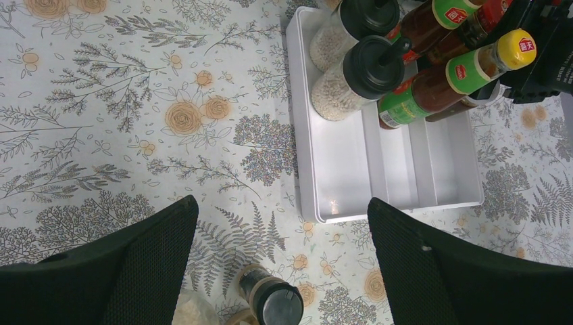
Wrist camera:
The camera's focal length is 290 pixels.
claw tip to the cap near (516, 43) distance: 25 centimeters
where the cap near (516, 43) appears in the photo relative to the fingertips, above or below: above
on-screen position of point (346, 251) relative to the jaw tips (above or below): below
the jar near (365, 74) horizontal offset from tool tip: 8 centimeters right
